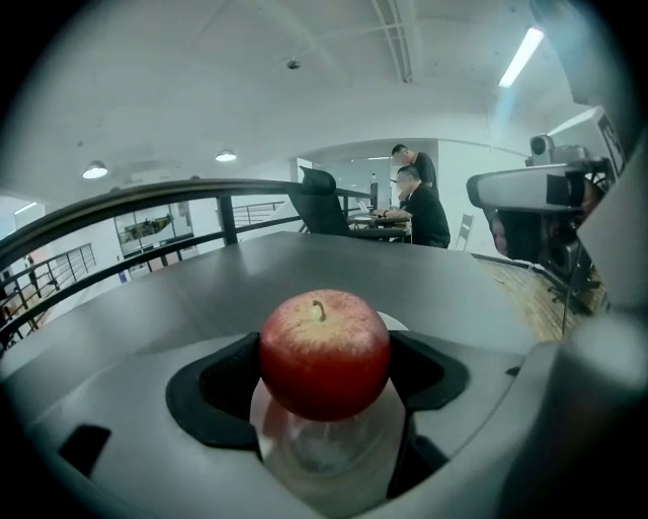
[request] What's the camera depth reading for the point at (412, 144)?
(A) 245.7 cm (B) 352.4 cm
[reply] (A)
[request] Is it the point at (238, 265) or the point at (381, 249) that's farther from the camera?
(A) the point at (381, 249) (B) the point at (238, 265)
[reply] (A)
[request] Which is nearer to us in this shot, the point at (396, 300) or the point at (304, 135)?
(A) the point at (304, 135) (B) the point at (396, 300)
[reply] (B)
